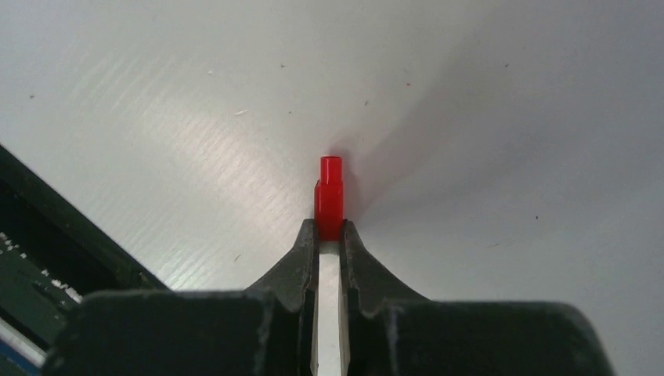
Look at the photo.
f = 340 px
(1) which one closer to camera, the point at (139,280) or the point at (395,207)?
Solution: The point at (395,207)
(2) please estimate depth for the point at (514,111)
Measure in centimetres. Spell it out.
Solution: Thirteen centimetres
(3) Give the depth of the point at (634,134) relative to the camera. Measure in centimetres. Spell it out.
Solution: Thirteen centimetres
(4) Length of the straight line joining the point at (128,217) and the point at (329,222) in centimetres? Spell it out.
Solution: Ten centimetres
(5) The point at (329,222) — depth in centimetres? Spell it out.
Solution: Fourteen centimetres
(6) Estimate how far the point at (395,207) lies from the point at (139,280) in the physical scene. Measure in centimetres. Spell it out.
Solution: Fourteen centimetres
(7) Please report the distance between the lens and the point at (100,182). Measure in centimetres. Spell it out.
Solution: Sixteen centimetres
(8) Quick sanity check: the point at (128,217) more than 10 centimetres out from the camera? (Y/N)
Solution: Y
